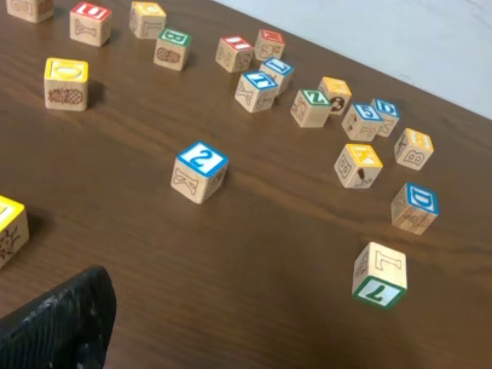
**Distance, please: fingertips to the green-faced cube located at (380, 283). Give it in cm.**
Approximately 19 centimeters.

